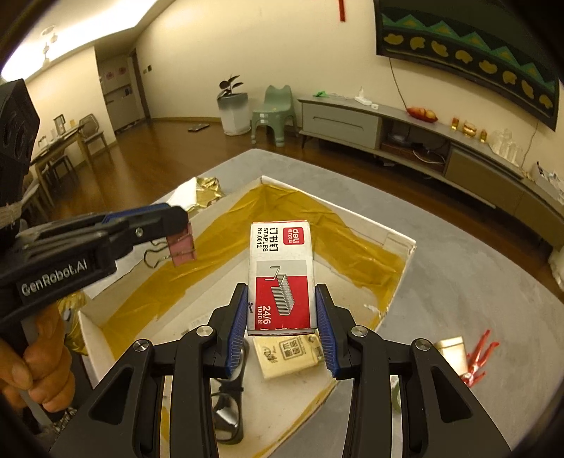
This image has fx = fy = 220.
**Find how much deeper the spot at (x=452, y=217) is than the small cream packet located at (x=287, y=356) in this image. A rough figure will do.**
Just about 0.80 meters.

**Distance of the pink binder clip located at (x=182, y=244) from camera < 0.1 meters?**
no

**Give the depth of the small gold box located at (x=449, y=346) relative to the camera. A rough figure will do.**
0.17 meters from the camera.

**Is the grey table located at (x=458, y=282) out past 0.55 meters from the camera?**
no

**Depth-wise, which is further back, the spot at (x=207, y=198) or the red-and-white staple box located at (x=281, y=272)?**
I think the spot at (x=207, y=198).

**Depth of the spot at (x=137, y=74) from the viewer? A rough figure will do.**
Looks like 3.20 meters.

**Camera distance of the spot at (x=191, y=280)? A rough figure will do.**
0.28 meters.

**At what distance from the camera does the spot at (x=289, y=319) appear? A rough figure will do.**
The camera is 0.11 meters from the spot at (x=289, y=319).

